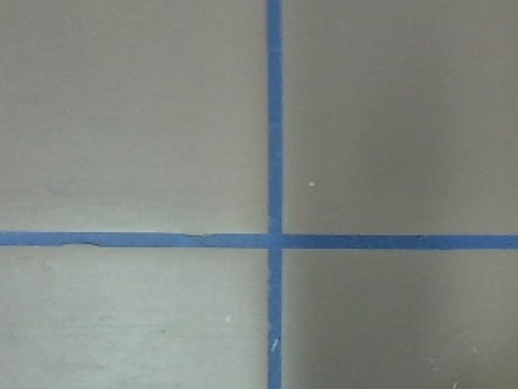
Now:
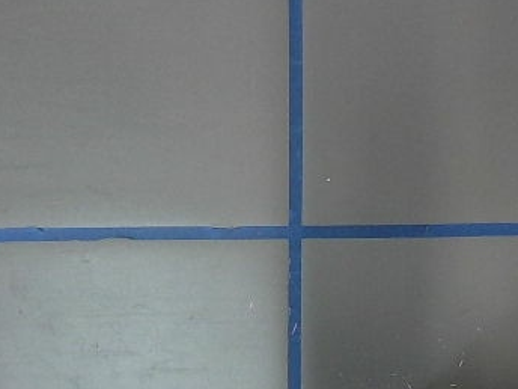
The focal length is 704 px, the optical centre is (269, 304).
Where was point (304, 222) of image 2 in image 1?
[286, 230]
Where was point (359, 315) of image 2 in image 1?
[344, 332]
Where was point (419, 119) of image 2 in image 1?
[416, 119]
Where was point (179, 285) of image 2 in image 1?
[150, 296]
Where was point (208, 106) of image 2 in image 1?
[181, 100]
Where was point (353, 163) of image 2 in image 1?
[341, 166]
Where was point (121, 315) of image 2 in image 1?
[87, 327]
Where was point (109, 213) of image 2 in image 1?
[72, 217]
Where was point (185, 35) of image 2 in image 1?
[155, 19]
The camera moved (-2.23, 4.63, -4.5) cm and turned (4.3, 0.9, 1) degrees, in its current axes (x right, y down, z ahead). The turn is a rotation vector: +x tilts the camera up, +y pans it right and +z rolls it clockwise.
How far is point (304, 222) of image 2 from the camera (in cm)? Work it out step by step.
Match in image 1: (286, 230)
Lens distortion: small
With the camera's turn undone = (286, 230) rotated by (-4.3, -0.9, -1) degrees = (274, 283)
Disparity in y = 283 - 222 = 61 px
Pixels from centre = 283 - 304 = -21 px
Depth = (focal length * move down - pixels from centre * move ahead) / disparity = (704 * 4.63 - (-21) * (-4.5)) / 61 = (3259.52 - 94.5) / 61 = 3165.02 / 61 = 51.9 cm
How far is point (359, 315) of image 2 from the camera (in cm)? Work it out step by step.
Match in image 1: (344, 332)
Lens distortion: small
With the camera's turn undone = (344, 332) rotated by (-4.3, -0.9, -1) degrees = (334, 384)
Disparity in y = 384 - 315 = 69 px
Pixels from centre = 384 - 304 = 80 px
Depth = (focal length * move down - pixels from centre * move ahead) / disparity = (704 * 4.63 - 80 * (-4.5)) / 69 = (3259.52 - (-360)) / 69 = 3619.52 / 69 = 52.5 cm
